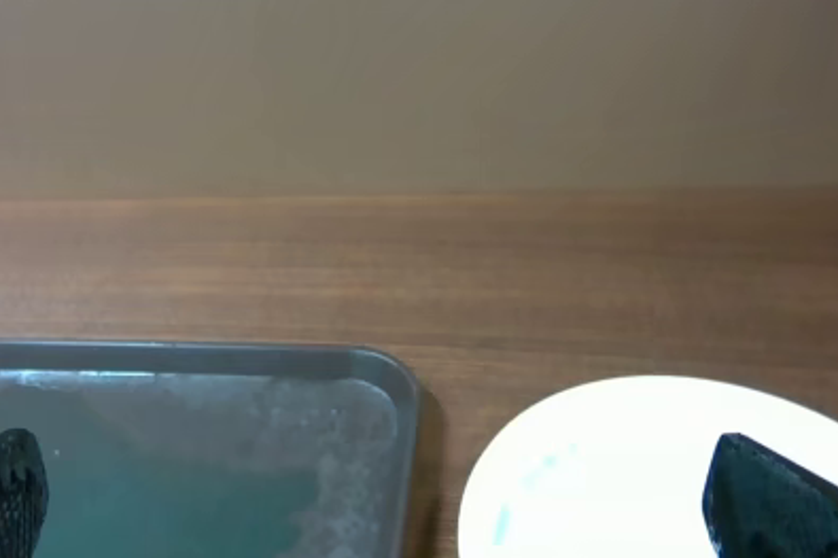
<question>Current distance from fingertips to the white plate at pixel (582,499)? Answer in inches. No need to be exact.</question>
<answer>10 inches.</answer>
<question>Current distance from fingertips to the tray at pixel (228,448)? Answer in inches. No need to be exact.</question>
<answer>11 inches.</answer>
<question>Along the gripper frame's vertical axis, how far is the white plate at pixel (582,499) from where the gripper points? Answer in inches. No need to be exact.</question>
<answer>Down: 7 inches.</answer>
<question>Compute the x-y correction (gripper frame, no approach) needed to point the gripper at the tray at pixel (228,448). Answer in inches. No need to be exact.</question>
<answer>Left: 3 inches, then down: 7 inches.</answer>
